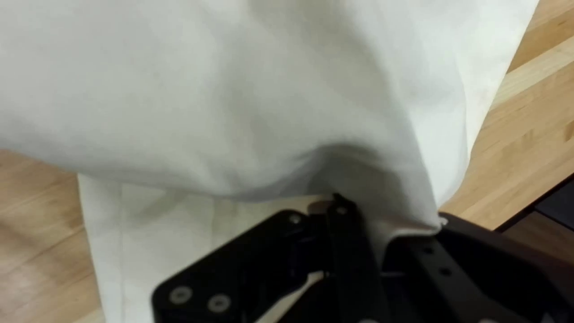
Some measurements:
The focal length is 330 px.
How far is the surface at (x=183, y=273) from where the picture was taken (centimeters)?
about 9.0 cm

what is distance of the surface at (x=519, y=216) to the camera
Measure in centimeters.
about 244.0 cm

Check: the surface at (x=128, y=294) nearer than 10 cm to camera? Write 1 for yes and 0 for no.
0

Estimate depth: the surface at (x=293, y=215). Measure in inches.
about 4.7 in

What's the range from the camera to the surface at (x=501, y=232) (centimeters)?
about 238.7 cm

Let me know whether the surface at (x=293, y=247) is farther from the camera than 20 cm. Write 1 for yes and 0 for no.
0

